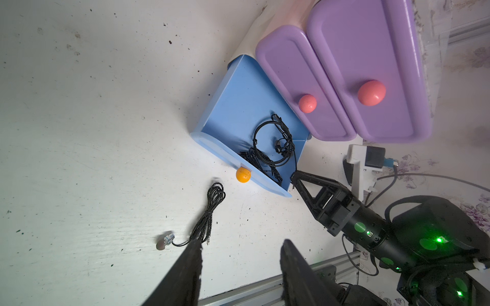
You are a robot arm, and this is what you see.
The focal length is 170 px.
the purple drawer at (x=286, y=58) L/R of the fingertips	Right
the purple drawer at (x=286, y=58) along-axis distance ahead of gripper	155 mm
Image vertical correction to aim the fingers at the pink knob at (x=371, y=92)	Up
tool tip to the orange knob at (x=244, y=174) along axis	147 mm
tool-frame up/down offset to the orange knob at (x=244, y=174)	Down: 55 mm
